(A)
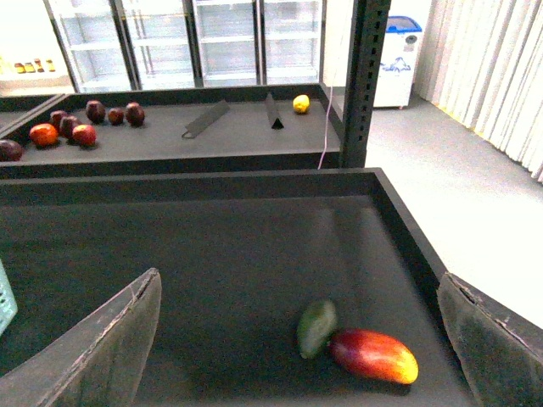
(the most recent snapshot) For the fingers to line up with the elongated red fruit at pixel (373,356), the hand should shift 131 millimeters to the right.
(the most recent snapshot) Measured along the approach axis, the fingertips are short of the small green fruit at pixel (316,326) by 273 millimeters.
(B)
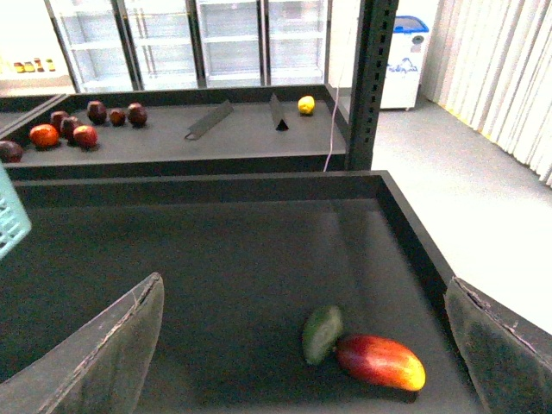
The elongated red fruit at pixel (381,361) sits 424 millimeters from the gripper's fingertips.
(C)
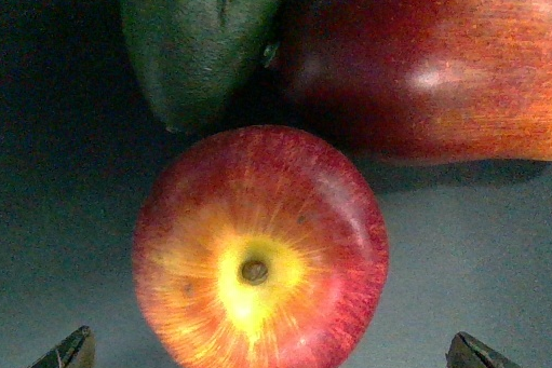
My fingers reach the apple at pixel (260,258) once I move 2 millimeters to the left, 12 millimeters up and 19 millimeters forward.
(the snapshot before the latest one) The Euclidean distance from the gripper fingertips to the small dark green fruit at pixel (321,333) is 438 millimeters.
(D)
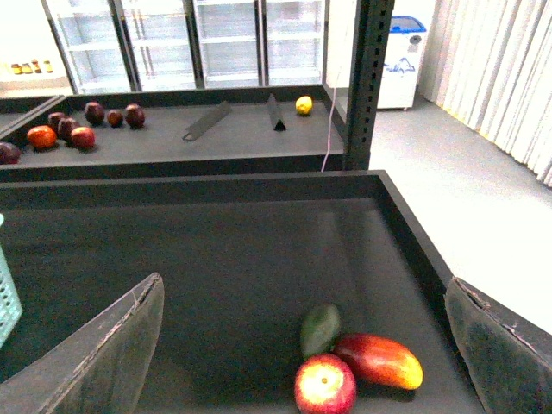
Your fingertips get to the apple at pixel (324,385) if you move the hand 51 millimeters to the right, 326 millimeters down and 181 millimeters forward.
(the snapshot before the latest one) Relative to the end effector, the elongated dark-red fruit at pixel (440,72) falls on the right.
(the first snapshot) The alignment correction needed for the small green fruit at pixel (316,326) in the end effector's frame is 59 millimeters to the right and 339 millimeters down.
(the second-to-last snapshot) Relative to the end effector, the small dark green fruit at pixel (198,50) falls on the left.
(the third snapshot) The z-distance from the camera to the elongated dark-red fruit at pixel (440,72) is 115 millimeters.
